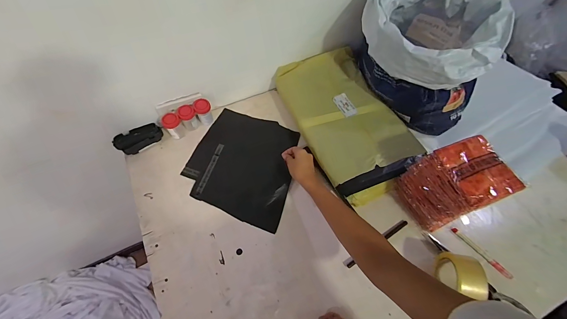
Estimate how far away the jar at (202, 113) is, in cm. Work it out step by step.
Edges: (198, 98), (210, 124)
Physical size ~ 7.8 cm
Apparent size = sqrt((210 - 198)**2 + (124 - 98)**2) = 29 px
Focal length ~ 260 px
Depth = focal length * physical size / apparent size = 260 * 7.8 / 29 = 69.9 cm
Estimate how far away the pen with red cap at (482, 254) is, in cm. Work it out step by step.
Edges: (451, 228), (512, 278)
Physical size ~ 17.6 cm
Apparent size = sqrt((512 - 451)**2 + (278 - 228)**2) = 79 px
Depth = focal length * physical size / apparent size = 260 * 17.6 / 79 = 57.9 cm
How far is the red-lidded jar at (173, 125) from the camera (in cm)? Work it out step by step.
Edges: (164, 114), (182, 137)
Physical size ~ 7.7 cm
Apparent size = sqrt((182 - 164)**2 + (137 - 114)**2) = 29 px
Depth = focal length * physical size / apparent size = 260 * 7.7 / 29 = 69.0 cm
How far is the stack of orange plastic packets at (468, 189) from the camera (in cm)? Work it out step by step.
Edges: (403, 206), (501, 160)
Physical size ~ 23.4 cm
Apparent size = sqrt((501 - 403)**2 + (206 - 160)**2) = 108 px
Depth = focal length * physical size / apparent size = 260 * 23.4 / 108 = 56.3 cm
